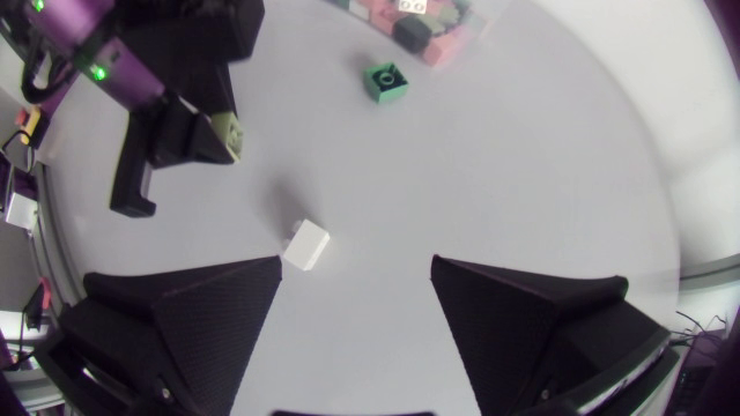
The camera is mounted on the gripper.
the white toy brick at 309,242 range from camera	0.177 meters
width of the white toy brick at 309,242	0.022 meters
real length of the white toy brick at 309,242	0.032 meters
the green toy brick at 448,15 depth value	0.247 meters
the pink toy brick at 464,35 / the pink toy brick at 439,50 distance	0.047 meters
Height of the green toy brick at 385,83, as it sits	0.022 meters
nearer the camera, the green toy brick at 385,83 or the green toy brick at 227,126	the green toy brick at 227,126
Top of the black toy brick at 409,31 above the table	0.036 meters
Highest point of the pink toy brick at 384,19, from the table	0.042 meters
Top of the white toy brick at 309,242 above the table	0.031 meters
